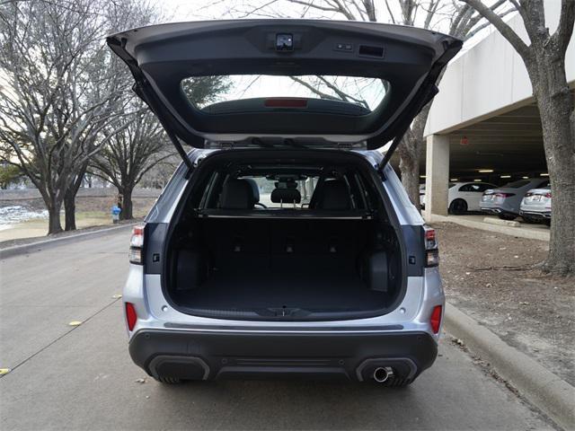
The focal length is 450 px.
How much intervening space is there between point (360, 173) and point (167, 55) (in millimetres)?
1966

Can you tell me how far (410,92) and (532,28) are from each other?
4690 mm

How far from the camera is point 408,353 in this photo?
2.57 m

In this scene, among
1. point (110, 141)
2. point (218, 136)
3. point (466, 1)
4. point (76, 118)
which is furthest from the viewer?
point (110, 141)

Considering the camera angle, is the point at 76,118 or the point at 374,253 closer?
the point at 374,253

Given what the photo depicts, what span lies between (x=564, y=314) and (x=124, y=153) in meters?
21.6

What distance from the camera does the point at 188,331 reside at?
2549 mm

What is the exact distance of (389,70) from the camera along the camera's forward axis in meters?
2.66

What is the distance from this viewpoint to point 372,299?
3217mm

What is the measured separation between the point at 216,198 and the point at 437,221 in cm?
1243

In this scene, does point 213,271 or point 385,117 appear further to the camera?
point 213,271

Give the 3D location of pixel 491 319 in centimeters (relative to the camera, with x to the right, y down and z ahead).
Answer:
(212, 107, 466)

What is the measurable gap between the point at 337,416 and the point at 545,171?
37114mm

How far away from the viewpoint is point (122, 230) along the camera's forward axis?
16.1 metres

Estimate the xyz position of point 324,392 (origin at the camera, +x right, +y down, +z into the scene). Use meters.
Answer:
(0.27, 1.28, 3.26)

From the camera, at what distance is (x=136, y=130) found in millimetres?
20984

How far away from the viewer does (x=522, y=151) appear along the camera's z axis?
76.5 feet

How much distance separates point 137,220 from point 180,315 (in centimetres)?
2015

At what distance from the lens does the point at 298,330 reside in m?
2.55

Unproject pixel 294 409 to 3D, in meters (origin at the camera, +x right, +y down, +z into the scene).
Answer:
(0.05, 1.31, 3.04)

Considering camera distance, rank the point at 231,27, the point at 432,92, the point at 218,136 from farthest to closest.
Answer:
the point at 218,136 > the point at 432,92 > the point at 231,27

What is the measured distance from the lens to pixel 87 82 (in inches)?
582
